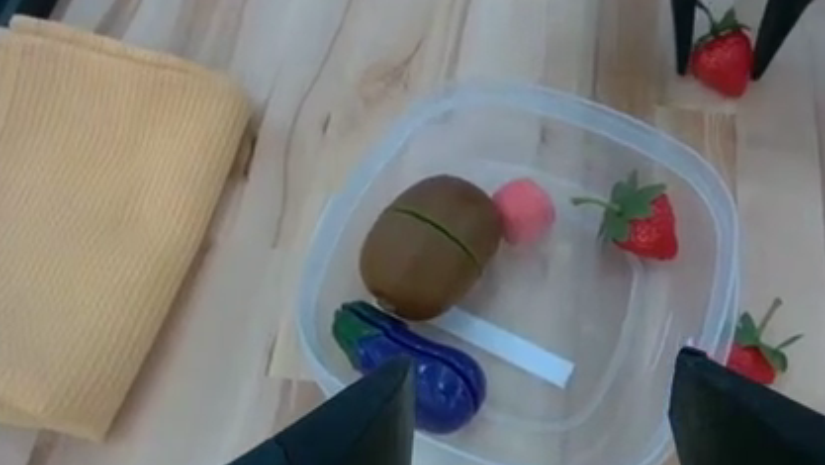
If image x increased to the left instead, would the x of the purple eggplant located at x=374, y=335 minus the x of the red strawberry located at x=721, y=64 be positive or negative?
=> positive
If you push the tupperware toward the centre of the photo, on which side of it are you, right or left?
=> right
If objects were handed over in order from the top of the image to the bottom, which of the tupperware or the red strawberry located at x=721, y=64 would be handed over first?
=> the red strawberry
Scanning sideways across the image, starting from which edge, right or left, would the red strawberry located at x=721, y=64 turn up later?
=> left
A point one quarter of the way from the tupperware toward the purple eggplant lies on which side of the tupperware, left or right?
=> left
